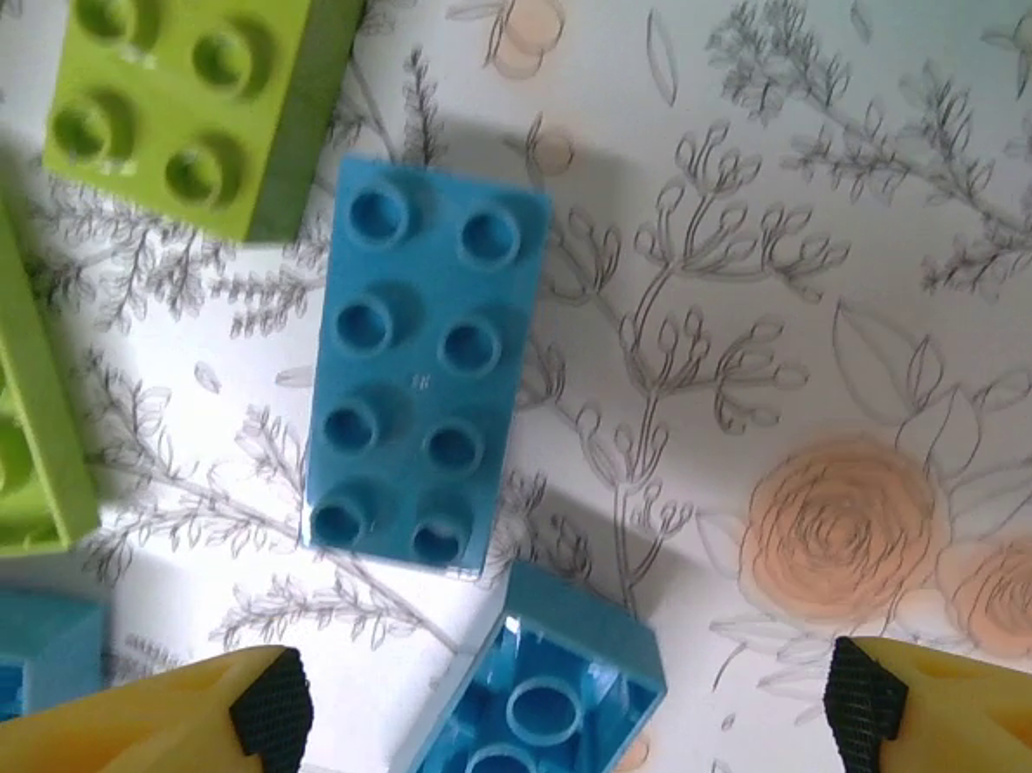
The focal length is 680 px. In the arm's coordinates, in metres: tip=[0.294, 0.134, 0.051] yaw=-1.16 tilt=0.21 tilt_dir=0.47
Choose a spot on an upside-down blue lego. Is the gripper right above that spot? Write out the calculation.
Upside-down blue lego: pixel (521, 711)
Spot straight below the gripper: (568, 550)
Gap right in the image ≈ -0.009 m
Gap up in the image ≈ -0.023 m
Image right, in the arm's axes = (cos(yaw), sin(yaw)) = (cos(-1.16), sin(-1.16)) = (0.399, -0.917)
Image up, in the arm's axes = (-sin(yaw), cos(yaw)) = (0.917, 0.399)
Move = gap right * image right + gap up * image up = -0.009 * (0.399, -0.917) + (-0.023) * (0.917, 0.399) = (-0.025, -0.001) m
Target = tip + move = (0.294, 0.134) + (-0.025, -0.001) = (0.269, 0.133) m
Distance to move = sqrt((-0.025)^2 + (-0.001)^2) = 0.025 m
Lined up (within 0.02 m)? 0.025 >= 0.02, so no
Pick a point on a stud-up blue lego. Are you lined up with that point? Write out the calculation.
Stud-up blue lego: pixel (417, 364)
Spot straight below the gripper: (568, 550)
Gap right in the image ≈ -0.023 m
Gap up in the image ≈ 0.040 m
Image right, in the arm's axes = (cos(yaw), sin(yaw)) = (cos(-1.16), sin(-1.16)) = (0.399, -0.917)
Image up, in the arm's axes = (-sin(yaw), cos(yaw)) = (0.917, 0.399)
Move = gap right * image right + gap up * image up = -0.023 * (0.399, -0.917) + 0.040 * (0.917, 0.399) = (0.028, 0.037) m
Target = tip + move = (0.294, 0.134) + (0.028, 0.037) = (0.322, 0.171) m
Distance to move = sqrt(0.028^2 + 0.037^2) = 0.046 m
Lined up (within 0.02 m)? 0.046 >= 0.02, so no
